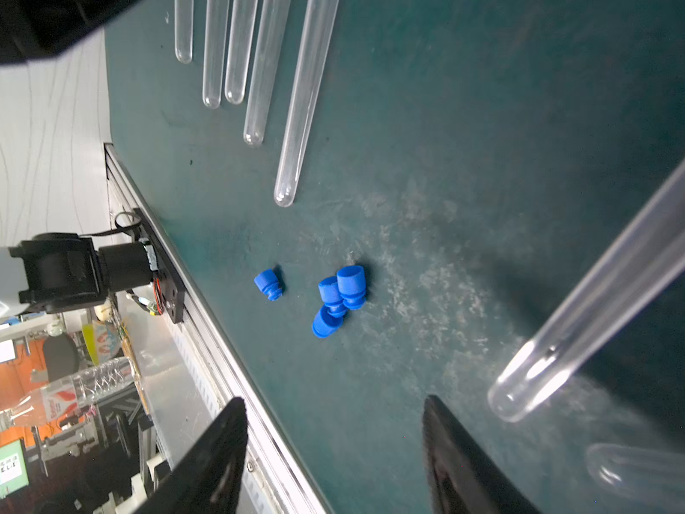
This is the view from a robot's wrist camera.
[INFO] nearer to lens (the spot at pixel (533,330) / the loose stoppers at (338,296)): the spot at pixel (533,330)
